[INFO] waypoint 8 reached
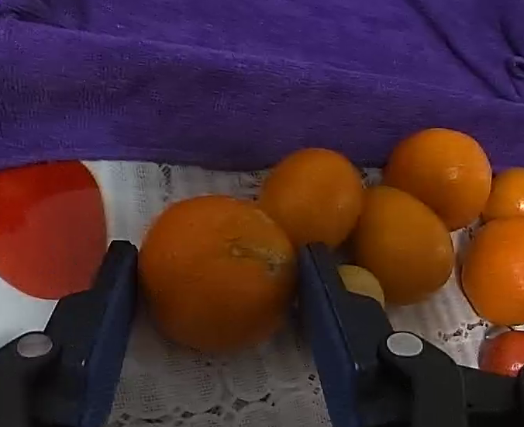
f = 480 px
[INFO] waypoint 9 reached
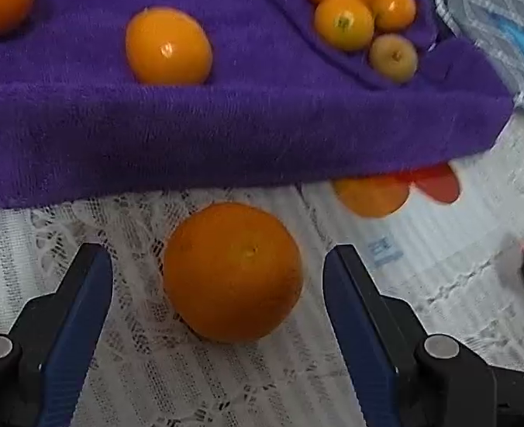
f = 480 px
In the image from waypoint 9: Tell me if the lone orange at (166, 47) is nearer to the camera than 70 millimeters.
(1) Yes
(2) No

2

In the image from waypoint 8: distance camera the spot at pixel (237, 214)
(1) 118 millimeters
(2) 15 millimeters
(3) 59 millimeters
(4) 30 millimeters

1

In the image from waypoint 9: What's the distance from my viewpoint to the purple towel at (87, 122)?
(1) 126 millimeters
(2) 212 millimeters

1

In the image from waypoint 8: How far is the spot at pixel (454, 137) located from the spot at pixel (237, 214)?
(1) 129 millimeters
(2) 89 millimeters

2

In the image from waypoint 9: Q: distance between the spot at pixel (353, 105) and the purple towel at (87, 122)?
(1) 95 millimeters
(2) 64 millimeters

1

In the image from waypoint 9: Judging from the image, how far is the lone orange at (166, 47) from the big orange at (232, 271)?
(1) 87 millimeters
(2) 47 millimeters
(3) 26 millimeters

1

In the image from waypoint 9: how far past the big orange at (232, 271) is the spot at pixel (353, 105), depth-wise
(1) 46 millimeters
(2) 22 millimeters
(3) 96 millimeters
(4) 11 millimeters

1

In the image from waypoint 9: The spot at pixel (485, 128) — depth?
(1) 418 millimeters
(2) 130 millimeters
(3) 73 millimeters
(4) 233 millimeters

4

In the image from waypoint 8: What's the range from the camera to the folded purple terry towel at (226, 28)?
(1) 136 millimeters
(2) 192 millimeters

2

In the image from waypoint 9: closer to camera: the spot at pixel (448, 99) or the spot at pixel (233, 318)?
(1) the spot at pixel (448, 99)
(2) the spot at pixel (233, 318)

2

